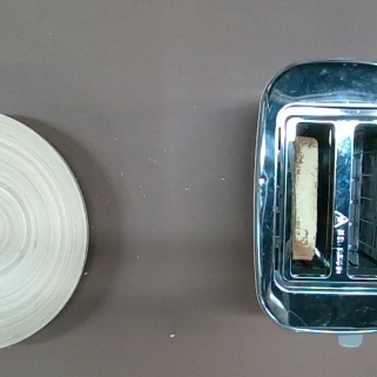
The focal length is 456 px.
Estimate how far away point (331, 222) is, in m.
0.411
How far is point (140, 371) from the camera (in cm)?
61.2
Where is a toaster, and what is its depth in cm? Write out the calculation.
Pixel: (344, 210)
Opposite edges: (336, 332), (345, 60)
Span in pixels = √((345 − 336)² + (332 − 60)²) = 272 px
Actual span ≈ 24.6 cm
Depth = focal length × actual span / span in pixels = 456 × 24.6 / 272 = 41.2 cm
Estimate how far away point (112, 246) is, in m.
0.597
